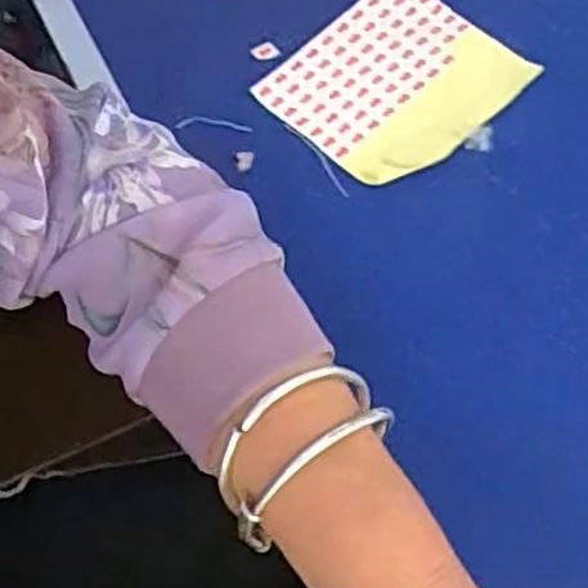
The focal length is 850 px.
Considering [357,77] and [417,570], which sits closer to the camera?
[417,570]

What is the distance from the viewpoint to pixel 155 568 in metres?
0.52

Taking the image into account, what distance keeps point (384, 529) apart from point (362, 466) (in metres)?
0.02

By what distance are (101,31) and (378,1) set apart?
0.505ft

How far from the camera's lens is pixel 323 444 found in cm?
27.6

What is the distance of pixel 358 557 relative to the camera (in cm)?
25.5

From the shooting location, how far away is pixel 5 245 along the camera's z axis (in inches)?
12.01

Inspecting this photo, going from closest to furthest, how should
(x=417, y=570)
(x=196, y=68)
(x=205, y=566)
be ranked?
(x=417, y=570)
(x=196, y=68)
(x=205, y=566)

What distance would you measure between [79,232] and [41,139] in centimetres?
3.6

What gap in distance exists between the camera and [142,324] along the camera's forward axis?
29.9 cm

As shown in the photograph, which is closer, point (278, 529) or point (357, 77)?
point (278, 529)

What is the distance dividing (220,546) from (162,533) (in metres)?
0.04

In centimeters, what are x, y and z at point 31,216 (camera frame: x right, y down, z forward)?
(-9.3, -2.7, 29.7)

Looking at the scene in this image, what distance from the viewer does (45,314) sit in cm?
85.0

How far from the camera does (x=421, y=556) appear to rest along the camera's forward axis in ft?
0.84

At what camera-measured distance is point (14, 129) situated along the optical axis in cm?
29.1

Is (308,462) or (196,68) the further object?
(196,68)

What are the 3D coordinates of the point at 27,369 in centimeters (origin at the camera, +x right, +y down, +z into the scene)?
(-27.6, 7.9, 86.6)

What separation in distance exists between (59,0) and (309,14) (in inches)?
5.44

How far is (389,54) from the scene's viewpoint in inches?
18.11

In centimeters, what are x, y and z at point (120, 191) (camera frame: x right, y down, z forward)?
(-6.5, -3.8, 31.4)

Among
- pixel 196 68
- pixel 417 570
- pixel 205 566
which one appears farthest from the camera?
pixel 205 566

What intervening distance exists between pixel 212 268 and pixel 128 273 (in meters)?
0.03
